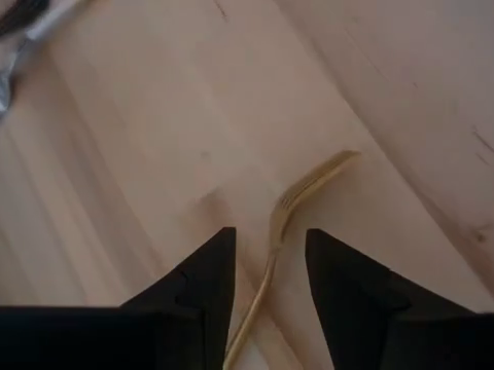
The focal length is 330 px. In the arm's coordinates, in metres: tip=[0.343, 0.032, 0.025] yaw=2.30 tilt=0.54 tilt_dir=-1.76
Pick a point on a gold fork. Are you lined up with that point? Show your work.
Gold fork: pixel (281, 218)
Where the gripper would land: (300, 238)
Error right in the image ≈ -0.008 m
Error up in the image ≈ 0.009 m
Image right, in the arm's axes = (cos(yaw), sin(yaw)) = (cos(2.30), sin(2.30)) = (-0.666, 0.746)
Image up, in the arm's axes = (-sin(yaw), cos(yaw)) = (-0.746, -0.666)
Move = error right · image right + error up · image up = -0.008 · (-0.666, 0.746) + 0.009 · (-0.746, -0.666) = (-0.001, -0.012) m
New position = tip + move = (0.343, 0.032) + (-0.001, -0.012) = (0.342, 0.020) m
Distance to move = √((-0.001)² + (-0.012)²) = 0.012 m
Lined up (within 0.02 m)? 0.012 < 0.02, so yes
